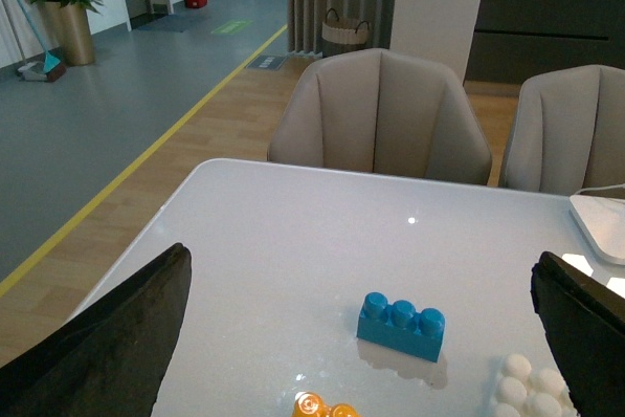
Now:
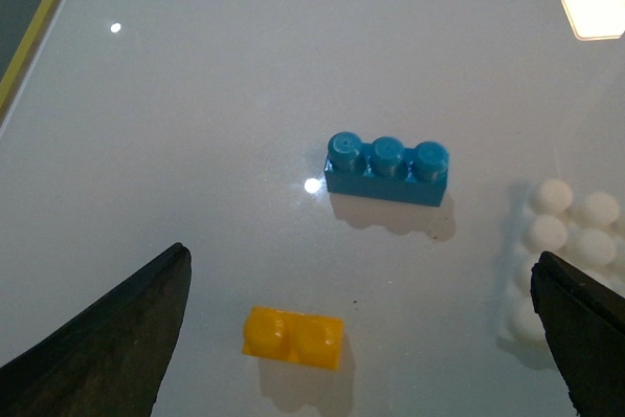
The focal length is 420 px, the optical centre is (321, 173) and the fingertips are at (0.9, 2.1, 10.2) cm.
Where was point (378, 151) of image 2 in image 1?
[398, 307]
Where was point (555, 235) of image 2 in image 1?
[518, 392]
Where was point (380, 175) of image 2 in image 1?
[397, 326]
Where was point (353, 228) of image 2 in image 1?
[372, 368]
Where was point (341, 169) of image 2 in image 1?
[371, 317]
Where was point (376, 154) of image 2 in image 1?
[396, 309]
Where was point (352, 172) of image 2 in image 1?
[378, 321]
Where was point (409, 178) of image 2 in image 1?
[417, 332]
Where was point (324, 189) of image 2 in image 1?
[354, 335]
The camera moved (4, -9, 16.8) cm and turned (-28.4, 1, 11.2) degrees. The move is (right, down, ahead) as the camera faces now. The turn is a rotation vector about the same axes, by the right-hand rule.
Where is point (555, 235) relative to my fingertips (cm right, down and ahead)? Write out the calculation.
In image 1: (518, 392)
Lens distortion: small
Corrected for the turn = (518, 392) rotated by (28.4, -1, -11.2) degrees = (506, 131)
Parallax in y = 131 - 235 = -104 px
Pixels from centre = 131 - 173 = -42 px
Depth = (focal length · move down - pixels from centre · move ahead) / parallax = (420 · (-9) - (-42) · 16.8) / (-104) = (-3780 - (-705.6)) / (-104) = -3074.4 / (-104) = 29.6 cm
Right of the camera ≈ 16.7 cm
Down from the camera ≈ 4.4 cm
Offset = (right, down, depth) - fingertips = (16.7, 4.4, 29.6) - (0.9, 2.1, 10.2) = (15.8, 2.3, 19.4) cm
If I closed now, would that point be between the fingertips? no
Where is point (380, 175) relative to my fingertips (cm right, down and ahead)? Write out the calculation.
In image 1: (397, 326)
Lens distortion: small
Corrected for the turn = (397, 326) rotated by (28.4, -1, -11.2) degrees = (393, 96)
Parallax in y = 96 - 175 = -79 px
Pixels from centre = 96 - 173 = -77 px
Depth = (focal length · move down - pixels from centre · move ahead) / parallax = (420 · (-9) - (-77) · 16.8) / (-79) = (-3780 - (-1293.6)) / (-79) = -2486.4 / (-79) = 31.5 cm
Right of the camera = (x - centre x) · depth / focal length = (380 - 321) · 31.5 / 420 = 4.4 cm
Down from the camera = (y - centre y) · depth / focal length = (175 - 173) · 31.5 / 420 = 0.1 cm
Offset = (right, down, depth) - fingertips = (4.4, 0.1, 31.5) - (0.9, 2.1, 10.2) = (3.5, -2.0, 21.3) cm
If I closed now, would that point be between the fingertips? no
